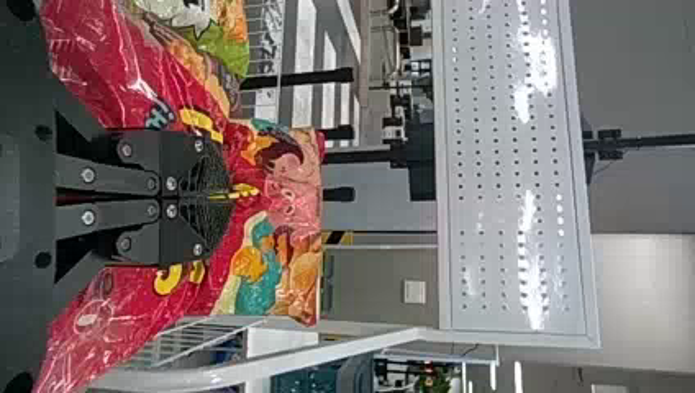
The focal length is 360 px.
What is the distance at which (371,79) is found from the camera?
293.59 inches

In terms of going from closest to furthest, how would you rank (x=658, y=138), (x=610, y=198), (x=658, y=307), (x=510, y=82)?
(x=510, y=82) < (x=658, y=138) < (x=658, y=307) < (x=610, y=198)

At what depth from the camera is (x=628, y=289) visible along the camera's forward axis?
72.22 inches

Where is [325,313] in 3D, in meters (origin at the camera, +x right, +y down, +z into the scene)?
(-0.165, 0.712, 2.130)

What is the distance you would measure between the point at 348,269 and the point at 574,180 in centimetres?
180.7

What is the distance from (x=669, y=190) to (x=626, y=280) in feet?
2.350

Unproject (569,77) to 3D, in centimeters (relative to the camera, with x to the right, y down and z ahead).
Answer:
(30.6, -16.6, 49.8)

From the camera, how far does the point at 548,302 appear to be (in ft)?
1.474

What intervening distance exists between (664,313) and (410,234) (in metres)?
1.327

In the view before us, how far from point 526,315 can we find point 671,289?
1.964m

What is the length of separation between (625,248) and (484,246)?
190.0 cm

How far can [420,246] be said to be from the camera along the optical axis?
189.7 cm

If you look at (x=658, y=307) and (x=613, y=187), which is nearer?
(x=658, y=307)

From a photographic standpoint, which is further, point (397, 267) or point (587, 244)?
point (397, 267)

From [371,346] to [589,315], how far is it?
27.6 cm

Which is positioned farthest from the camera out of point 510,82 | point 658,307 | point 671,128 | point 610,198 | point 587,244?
point 610,198

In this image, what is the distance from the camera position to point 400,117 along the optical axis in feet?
30.481

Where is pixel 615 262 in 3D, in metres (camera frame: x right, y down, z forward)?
(1.392, 0.360, 1.869)

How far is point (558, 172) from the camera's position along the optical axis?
0.473m

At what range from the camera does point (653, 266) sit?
1830 millimetres

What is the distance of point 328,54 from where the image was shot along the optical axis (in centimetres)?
459.5

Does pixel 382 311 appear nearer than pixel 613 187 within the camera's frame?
Yes

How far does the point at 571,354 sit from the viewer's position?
184.3cm
